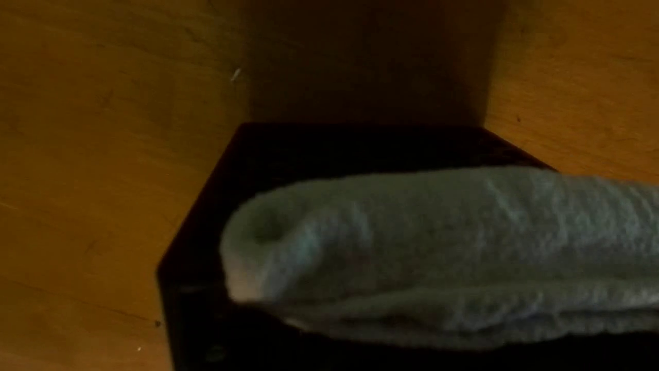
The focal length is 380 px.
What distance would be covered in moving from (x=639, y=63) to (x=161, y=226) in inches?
11.64

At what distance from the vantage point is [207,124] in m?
0.23

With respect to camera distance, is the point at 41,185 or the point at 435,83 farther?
the point at 41,185

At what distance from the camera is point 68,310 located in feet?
0.98

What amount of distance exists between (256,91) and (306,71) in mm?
31

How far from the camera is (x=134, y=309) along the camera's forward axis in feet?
0.96

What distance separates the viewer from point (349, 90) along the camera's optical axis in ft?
0.69

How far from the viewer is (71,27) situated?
0.21 meters

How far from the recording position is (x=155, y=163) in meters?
0.24

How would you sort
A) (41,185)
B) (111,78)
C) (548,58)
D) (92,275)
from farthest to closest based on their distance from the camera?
(92,275) → (41,185) → (111,78) → (548,58)

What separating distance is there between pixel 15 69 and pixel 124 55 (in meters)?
0.07

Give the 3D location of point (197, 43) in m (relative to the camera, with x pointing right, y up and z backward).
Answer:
(-0.074, 0.080, -0.209)

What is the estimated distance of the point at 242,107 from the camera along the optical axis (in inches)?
8.71

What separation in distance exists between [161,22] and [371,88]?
0.394 ft

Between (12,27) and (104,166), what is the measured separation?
3.53 inches

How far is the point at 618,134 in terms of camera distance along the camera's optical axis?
20.8 centimetres

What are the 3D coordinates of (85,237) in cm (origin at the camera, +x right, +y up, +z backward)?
(-17.5, -3.5, -26.9)

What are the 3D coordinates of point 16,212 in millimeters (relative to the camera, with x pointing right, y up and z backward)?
(-221, -17, -265)

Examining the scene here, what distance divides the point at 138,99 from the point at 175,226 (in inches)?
3.39

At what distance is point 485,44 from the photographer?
0.20 meters

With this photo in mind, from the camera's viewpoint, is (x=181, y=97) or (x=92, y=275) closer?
(x=181, y=97)

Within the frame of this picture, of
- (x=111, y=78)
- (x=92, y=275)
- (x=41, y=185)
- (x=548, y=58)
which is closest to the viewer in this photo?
(x=548, y=58)

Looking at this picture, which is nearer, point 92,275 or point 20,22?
point 20,22
